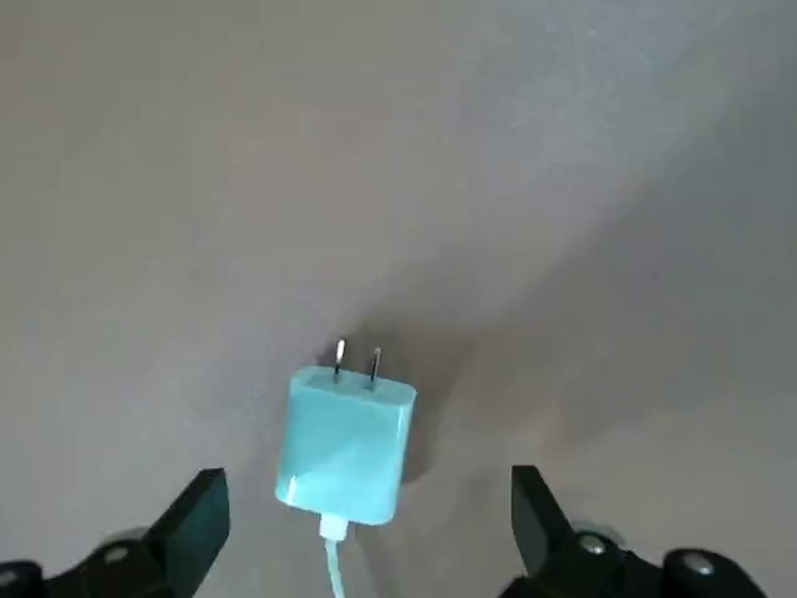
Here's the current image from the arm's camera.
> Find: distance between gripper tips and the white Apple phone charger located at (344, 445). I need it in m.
0.012 metres.
